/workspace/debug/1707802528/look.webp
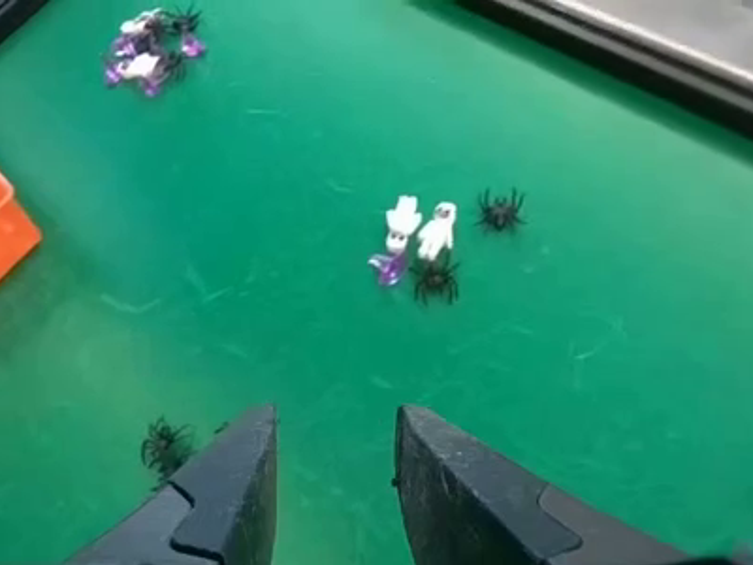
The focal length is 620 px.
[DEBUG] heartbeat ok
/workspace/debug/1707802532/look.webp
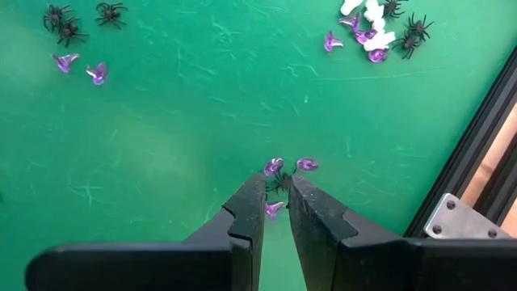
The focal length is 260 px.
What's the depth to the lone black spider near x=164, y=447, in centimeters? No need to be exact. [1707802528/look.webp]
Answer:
Close to 36cm.
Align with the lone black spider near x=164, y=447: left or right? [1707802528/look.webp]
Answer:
The lone black spider near x=164, y=447? left.
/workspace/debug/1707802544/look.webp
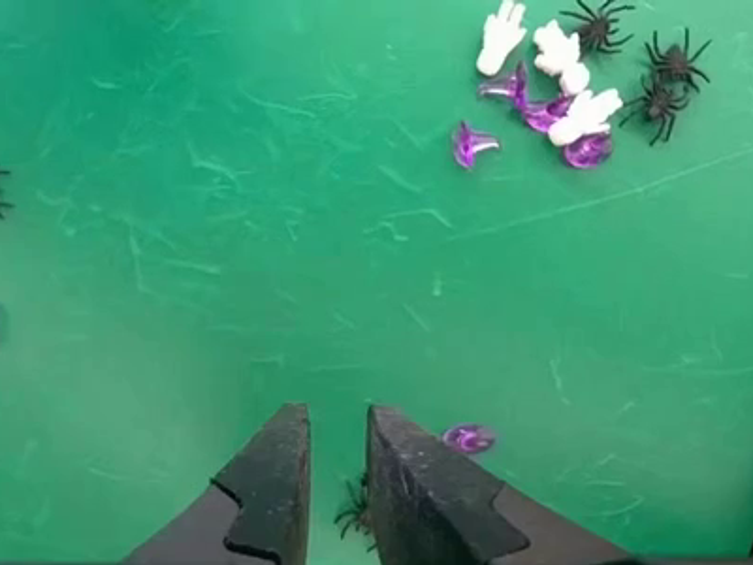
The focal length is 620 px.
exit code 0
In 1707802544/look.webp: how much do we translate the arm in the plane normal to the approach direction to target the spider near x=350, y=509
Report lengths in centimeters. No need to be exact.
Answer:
It needs 2cm to the right and 12cm down.
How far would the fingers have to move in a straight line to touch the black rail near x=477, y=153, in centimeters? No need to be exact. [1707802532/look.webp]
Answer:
30cm from the fingertips.
